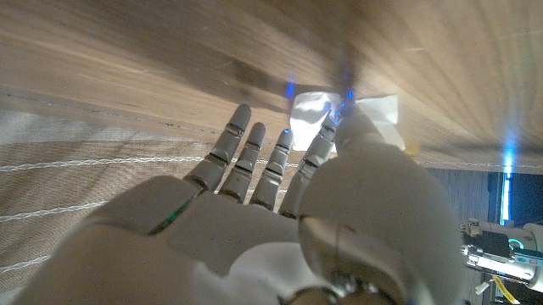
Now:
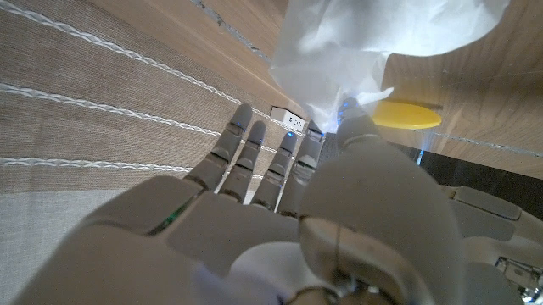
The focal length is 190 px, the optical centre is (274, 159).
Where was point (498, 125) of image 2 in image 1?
[447, 159]
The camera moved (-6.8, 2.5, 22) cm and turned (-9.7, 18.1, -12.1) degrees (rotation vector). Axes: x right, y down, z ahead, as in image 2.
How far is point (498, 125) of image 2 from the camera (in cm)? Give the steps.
In image 1: (447, 159)
Lens distortion: small
With the camera's turn undone = (447, 159) rotated by (9.7, -18.1, 12.1) degrees = (360, 154)
Disparity in x = 360 - 498 = -138 px
Pixels from centre = 360 - 274 = 86 px
Depth = (focal length * move right - pixels from centre * move ahead) / disparity = (190 * (-6.8) - 86 * 22) / (-138) = (-1292 - 1892) / (-138) = -3184 / (-138) = 23.1 cm
